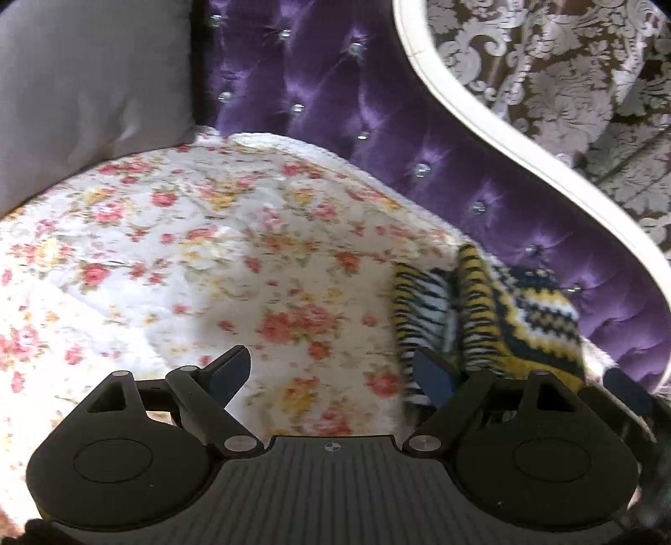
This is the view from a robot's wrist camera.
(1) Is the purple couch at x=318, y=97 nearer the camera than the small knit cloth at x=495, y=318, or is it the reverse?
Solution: The small knit cloth.
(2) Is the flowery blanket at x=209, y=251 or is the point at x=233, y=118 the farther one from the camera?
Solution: The point at x=233, y=118.
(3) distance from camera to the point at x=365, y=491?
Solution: 47 millimetres.
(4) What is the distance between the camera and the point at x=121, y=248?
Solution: 201 millimetres.
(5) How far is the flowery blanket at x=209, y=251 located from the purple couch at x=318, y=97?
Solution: 263 millimetres.
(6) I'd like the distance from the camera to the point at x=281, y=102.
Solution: 369 millimetres.
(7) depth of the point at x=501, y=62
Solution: 291 millimetres.
